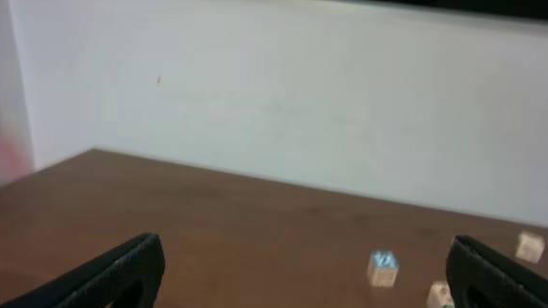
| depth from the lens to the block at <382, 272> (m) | 0.400 |
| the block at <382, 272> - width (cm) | 4.0 |
